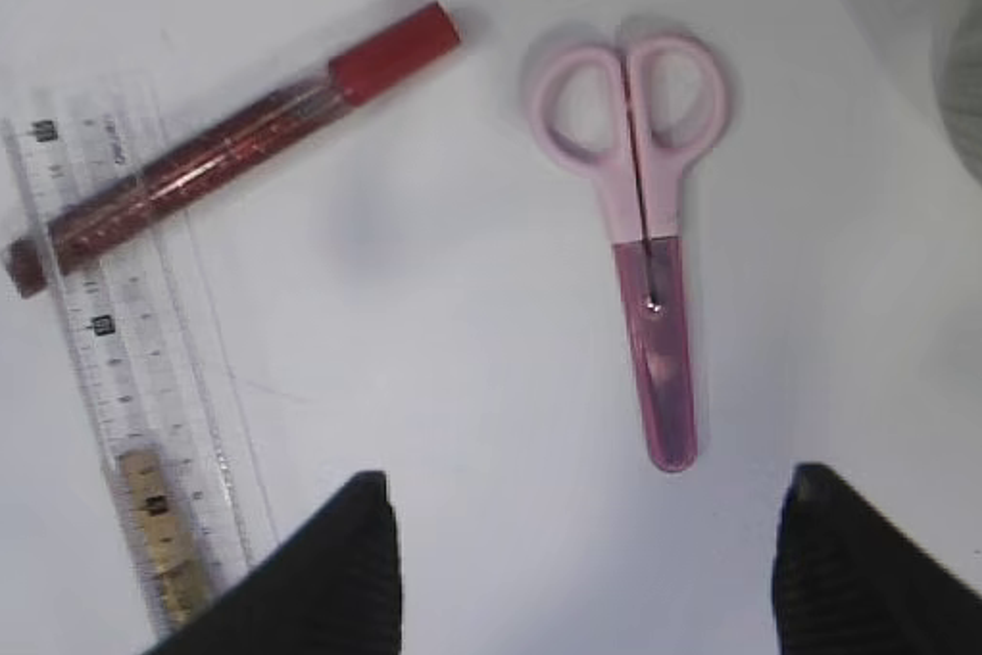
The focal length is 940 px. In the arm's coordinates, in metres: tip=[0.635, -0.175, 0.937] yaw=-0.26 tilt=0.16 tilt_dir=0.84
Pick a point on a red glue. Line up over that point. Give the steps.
Red glue: pixel (227, 152)
Spot straight below the gripper: (537, 239)
Gap right in the picture: about -0.079 m
Gap up in the picture: about 0.025 m
Picture right, in the arm's axes = (cos(yaw), sin(yaw)) = (cos(-0.26), sin(-0.26)) = (0.966, -0.257)
Picture up, in the arm's axes = (-sin(yaw), cos(yaw)) = (0.257, 0.966)
Move = gap right * picture right + gap up * picture up = -0.079 * (0.966, -0.257) + 0.025 * (0.257, 0.966) = (-0.070, 0.044) m
New position = tip + move = (0.635, -0.175) + (-0.070, 0.044) = (0.565, -0.131) m
Length of the move = sqrt((-0.070)^2 + 0.044^2) = 0.083 m
Lined up to begin with (within 0.02 m)? 0.083 >= 0.02, so no
